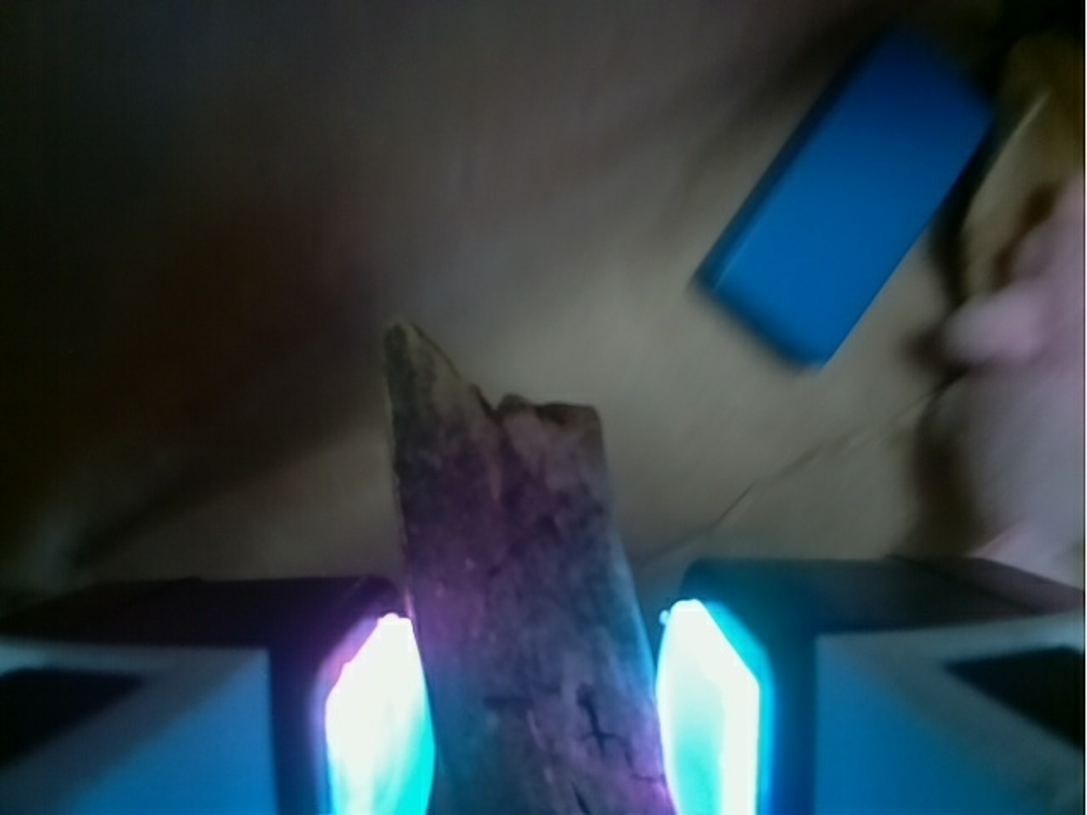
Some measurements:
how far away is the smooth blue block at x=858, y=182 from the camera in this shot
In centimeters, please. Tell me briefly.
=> Depth: 9.9 centimetres.
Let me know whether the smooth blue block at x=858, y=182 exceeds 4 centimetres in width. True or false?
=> false
